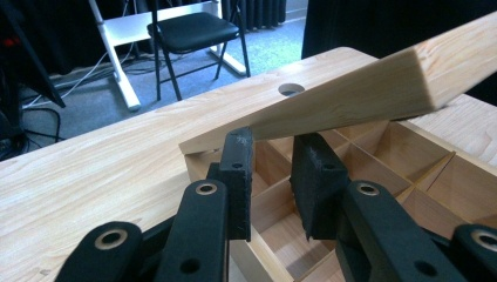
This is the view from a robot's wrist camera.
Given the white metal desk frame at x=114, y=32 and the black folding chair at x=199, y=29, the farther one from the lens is the white metal desk frame.
